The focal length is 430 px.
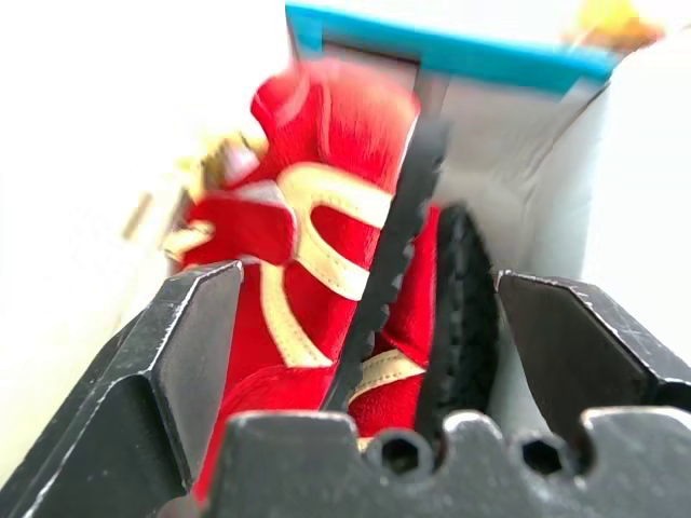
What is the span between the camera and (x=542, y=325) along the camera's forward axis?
0.283 ft

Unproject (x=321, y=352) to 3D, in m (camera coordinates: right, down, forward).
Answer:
(-0.008, 0.034, 0.151)

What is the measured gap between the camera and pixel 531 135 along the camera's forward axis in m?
0.281

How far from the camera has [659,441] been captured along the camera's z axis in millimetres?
52

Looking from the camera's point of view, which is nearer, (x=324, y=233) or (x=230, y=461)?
(x=230, y=461)

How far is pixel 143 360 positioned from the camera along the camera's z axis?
0.060m

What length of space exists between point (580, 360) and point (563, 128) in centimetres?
24.1

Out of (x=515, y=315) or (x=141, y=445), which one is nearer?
(x=141, y=445)

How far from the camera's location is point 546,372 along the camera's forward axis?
3.33 inches

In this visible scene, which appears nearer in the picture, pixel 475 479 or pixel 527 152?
pixel 475 479

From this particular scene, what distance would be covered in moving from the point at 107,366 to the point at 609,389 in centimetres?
7.7

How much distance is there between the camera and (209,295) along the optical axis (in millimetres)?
81

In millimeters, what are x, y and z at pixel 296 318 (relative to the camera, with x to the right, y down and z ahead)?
(-17, 23, 155)

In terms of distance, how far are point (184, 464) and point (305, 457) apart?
1.17 inches

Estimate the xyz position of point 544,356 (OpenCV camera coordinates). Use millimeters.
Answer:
(41, 20, 86)

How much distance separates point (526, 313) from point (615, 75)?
20.5 cm

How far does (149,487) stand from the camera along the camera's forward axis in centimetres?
6.4

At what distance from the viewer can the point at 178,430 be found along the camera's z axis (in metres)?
0.065

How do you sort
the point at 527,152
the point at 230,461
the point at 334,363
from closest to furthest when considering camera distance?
the point at 230,461
the point at 334,363
the point at 527,152

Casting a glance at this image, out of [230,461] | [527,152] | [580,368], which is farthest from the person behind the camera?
[527,152]

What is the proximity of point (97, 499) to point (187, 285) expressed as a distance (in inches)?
1.37

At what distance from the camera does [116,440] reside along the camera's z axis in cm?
5.7
